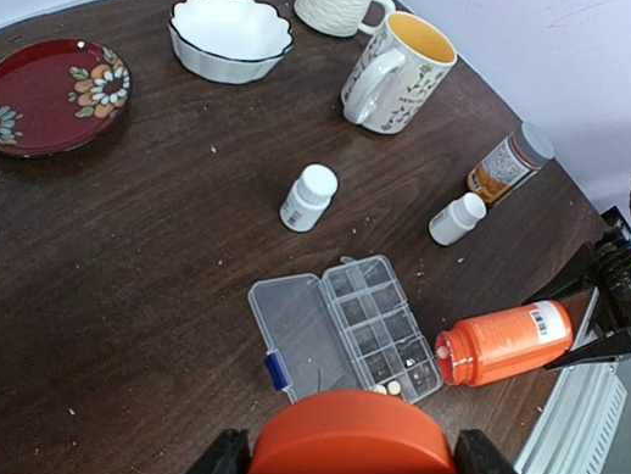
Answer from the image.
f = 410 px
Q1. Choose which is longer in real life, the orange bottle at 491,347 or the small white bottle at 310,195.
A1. The orange bottle.

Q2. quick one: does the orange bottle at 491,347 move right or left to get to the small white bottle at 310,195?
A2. Left.

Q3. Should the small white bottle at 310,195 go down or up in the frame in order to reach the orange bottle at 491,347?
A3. Down.

